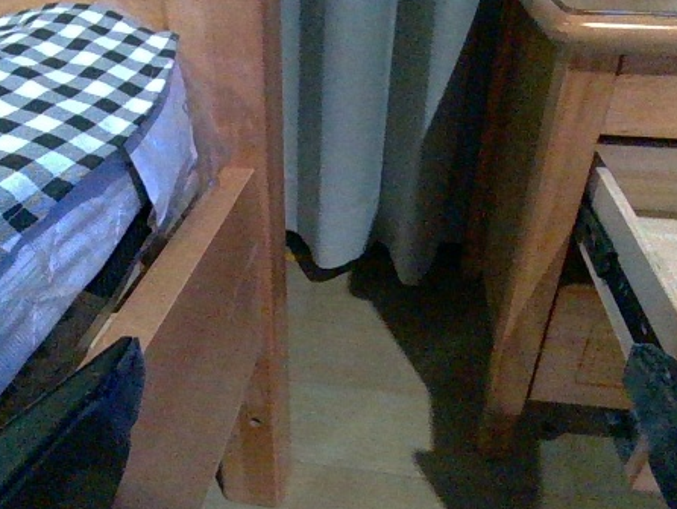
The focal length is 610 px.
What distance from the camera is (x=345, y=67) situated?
2.506 feet

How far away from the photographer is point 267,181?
0.43 metres

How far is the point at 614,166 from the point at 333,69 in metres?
0.41

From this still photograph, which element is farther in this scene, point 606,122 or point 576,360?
point 576,360

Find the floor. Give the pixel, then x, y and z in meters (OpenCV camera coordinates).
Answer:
(358, 439), at (0.023, 0.213, 0.705)

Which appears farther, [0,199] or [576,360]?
[576,360]

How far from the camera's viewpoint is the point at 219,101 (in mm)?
388

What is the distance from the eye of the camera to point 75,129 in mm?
260

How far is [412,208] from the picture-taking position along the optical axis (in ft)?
2.93

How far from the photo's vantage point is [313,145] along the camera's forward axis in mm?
860

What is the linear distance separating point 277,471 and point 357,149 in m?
0.44

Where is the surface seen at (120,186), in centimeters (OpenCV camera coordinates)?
(-10.3, -3.2, 28.2)

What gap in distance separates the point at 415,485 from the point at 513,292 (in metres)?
0.26

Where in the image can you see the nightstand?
(557, 93)

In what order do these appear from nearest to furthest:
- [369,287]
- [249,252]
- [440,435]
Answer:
1. [249,252]
2. [440,435]
3. [369,287]

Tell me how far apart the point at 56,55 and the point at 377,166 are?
61.3 cm

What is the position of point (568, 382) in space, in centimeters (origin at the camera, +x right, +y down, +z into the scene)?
(22.8, 12.6, 60.6)

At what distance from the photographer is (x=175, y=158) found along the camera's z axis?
33.0cm

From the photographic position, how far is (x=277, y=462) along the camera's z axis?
59.6cm
